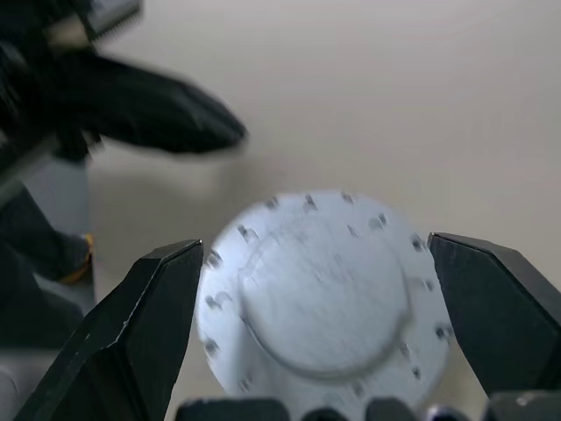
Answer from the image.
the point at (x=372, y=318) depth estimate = 10.7 centimetres
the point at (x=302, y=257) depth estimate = 11.7 centimetres
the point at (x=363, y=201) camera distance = 12.3 centimetres
